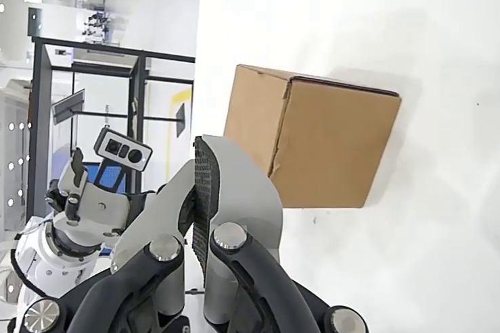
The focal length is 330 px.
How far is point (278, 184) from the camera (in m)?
0.202
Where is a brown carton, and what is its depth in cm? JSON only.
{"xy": [317, 136], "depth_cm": 19.7}
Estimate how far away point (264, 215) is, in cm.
9.7
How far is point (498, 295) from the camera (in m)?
0.143
